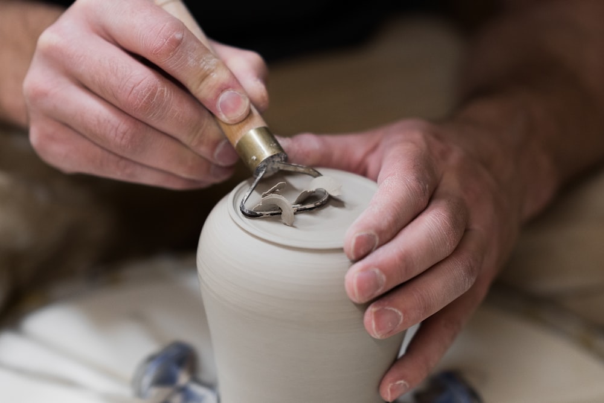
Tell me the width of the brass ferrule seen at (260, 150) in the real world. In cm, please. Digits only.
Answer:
1.6
